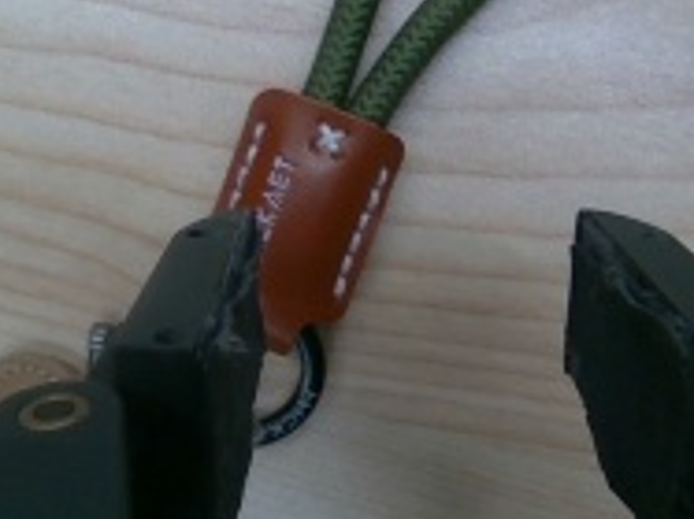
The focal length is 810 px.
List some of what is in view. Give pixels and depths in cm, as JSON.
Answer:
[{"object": "brown leather tag", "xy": [317, 205], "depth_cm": 12.3}]

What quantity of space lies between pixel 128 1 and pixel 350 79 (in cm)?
4.1

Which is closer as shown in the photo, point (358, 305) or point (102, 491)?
point (102, 491)

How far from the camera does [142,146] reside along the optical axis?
0.135 m

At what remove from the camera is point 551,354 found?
0.442 feet

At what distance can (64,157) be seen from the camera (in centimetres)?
13.6

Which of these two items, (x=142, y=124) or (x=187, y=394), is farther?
(x=142, y=124)

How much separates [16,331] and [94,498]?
87 mm

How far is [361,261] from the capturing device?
128 mm

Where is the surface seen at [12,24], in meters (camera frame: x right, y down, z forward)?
(-0.056, -0.040, 0.134)

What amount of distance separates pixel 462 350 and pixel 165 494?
7.0cm

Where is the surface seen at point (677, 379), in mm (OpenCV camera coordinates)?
(30, 11, 73)

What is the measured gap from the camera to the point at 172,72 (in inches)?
5.27

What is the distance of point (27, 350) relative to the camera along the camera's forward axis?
13.9 cm

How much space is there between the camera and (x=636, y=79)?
0.130m

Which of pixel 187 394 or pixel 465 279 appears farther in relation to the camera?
pixel 465 279

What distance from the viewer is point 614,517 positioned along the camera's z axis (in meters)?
0.136

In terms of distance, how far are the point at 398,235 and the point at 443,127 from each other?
0.019m
